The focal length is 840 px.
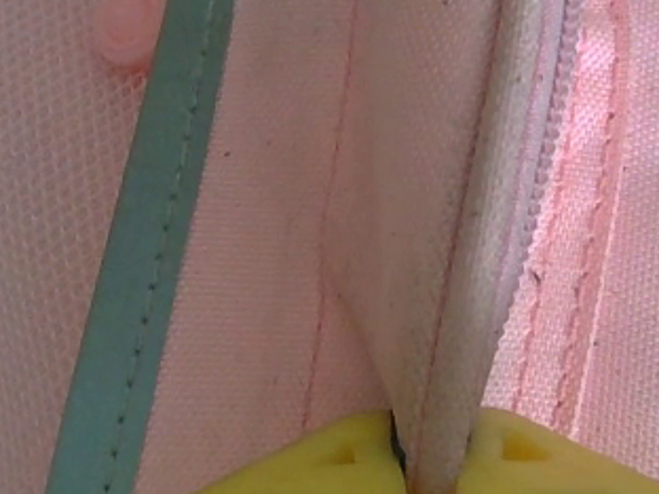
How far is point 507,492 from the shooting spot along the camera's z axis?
0.244 feet

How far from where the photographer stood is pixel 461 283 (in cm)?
7.5

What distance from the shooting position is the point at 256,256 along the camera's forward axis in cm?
10.2

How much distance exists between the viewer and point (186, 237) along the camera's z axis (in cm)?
10.4

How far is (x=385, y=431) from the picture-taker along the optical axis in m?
0.09

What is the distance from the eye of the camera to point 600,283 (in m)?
0.10

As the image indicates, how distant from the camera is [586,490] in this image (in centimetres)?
7.4

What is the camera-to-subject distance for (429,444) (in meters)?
0.08

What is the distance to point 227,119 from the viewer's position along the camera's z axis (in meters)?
0.10
